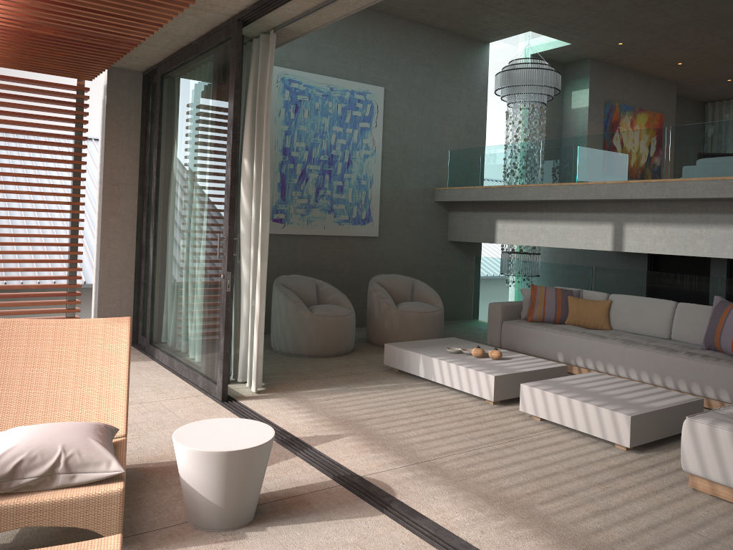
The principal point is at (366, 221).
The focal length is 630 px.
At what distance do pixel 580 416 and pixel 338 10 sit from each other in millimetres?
3328

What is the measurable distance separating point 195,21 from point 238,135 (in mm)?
959

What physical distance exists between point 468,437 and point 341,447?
88 centimetres

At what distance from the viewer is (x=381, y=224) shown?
28.7ft

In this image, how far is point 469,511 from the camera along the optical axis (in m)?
3.10

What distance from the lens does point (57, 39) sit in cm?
500

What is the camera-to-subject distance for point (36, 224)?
1039cm

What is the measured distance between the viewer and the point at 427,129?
9181 millimetres

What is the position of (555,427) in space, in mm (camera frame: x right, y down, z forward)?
(1349, 1462, 4507)

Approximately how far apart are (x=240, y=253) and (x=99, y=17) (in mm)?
2091

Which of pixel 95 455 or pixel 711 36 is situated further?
pixel 711 36

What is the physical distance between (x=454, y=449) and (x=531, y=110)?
712 centimetres

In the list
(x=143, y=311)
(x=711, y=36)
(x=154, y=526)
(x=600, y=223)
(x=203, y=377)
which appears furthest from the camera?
(x=711, y=36)

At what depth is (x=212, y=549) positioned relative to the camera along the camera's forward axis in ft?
8.83

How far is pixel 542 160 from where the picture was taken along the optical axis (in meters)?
7.93

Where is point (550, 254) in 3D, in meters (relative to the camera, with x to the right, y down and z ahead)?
(2.89, 0.51, 9.95)

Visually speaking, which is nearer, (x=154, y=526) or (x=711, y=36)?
(x=154, y=526)

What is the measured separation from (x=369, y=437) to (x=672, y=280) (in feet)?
15.1

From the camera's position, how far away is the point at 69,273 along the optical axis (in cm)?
656

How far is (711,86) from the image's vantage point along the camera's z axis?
477 inches

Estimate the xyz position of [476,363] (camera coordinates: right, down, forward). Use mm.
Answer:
(933, 1201, 5371)

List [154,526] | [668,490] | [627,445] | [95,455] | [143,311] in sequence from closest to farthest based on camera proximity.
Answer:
[95,455] → [154,526] → [668,490] → [627,445] → [143,311]

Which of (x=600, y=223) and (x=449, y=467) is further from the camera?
(x=600, y=223)
